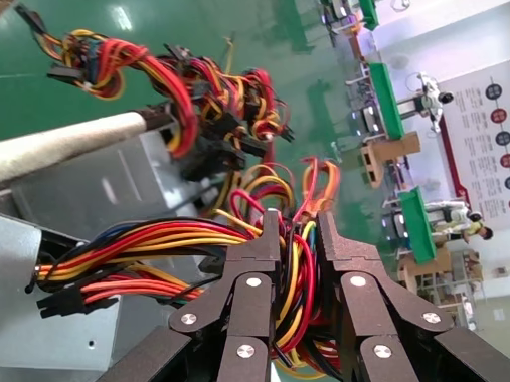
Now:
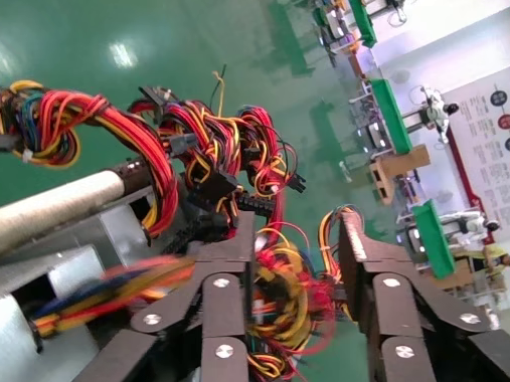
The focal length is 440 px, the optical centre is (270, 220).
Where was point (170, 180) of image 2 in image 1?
[191, 115]
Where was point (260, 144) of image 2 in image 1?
[259, 99]
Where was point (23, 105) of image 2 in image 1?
[89, 47]
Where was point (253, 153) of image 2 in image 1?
[254, 106]
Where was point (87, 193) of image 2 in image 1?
[117, 126]
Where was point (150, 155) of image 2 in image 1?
[178, 94]
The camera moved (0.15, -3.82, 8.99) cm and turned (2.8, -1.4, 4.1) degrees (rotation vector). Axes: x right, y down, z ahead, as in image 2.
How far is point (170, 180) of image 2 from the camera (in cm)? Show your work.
Same point in image 1: (191, 115)
Lens distortion: small
With the camera's turn undone = (191, 115) rotated by (-2.8, 1.4, -4.1) degrees = (196, 143)
Parallax in y = 143 - 180 = -37 px
Pixels from centre = 143 - 220 = -77 px
Depth = (focal length · move down - pixels from centre · move ahead) / parallax = (440 · (-3.82) - (-77) · 8.99) / (-37) = (-1680.8 - (-692.23)) / (-37) = -988.57 / (-37) = 26.7 cm
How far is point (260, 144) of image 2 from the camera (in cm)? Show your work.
Same point in image 1: (259, 99)
Lens distortion: small
With the camera's turn undone = (259, 99) rotated by (-2.8, 1.4, -4.1) degrees = (262, 123)
Parallax in y = 123 - 144 = -21 px
Pixels from centre = 123 - 220 = -97 px
Depth = (focal length · move down - pixels from centre · move ahead) / parallax = (440 · (-3.82) - (-97) · 8.99) / (-21) = (-1680.8 - (-872.03)) / (-21) = -808.77 / (-21) = 38.5 cm
